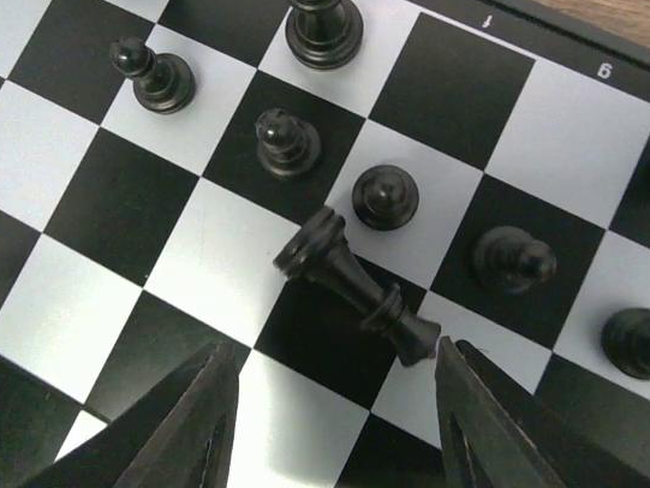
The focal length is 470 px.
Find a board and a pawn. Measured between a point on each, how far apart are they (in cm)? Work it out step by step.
Board: at (118, 230), depth: about 12.0 cm
Pawn: at (164, 78), depth: about 11.3 cm
Gap in the image plane: about 4.0 cm
Depth gap = 12.0 - 11.3 = 0.7 cm
Distance = sqrt(gap in the image plane^2 + depth gap^2) = sqrt(4.0^2 + 0.7^2) = 4.1 cm
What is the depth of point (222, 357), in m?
0.09
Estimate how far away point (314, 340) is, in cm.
11.3
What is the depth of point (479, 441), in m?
0.07
